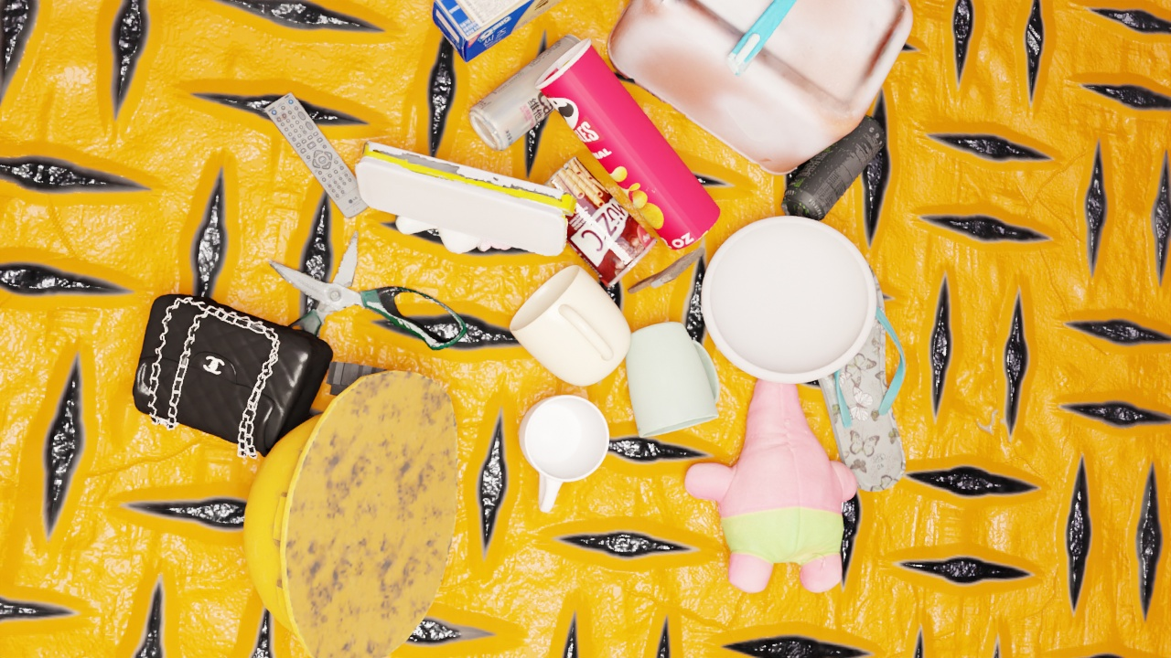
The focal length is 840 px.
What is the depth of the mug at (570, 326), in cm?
82.5
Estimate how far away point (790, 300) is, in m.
0.857
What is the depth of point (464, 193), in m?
0.764
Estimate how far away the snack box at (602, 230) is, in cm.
86.0
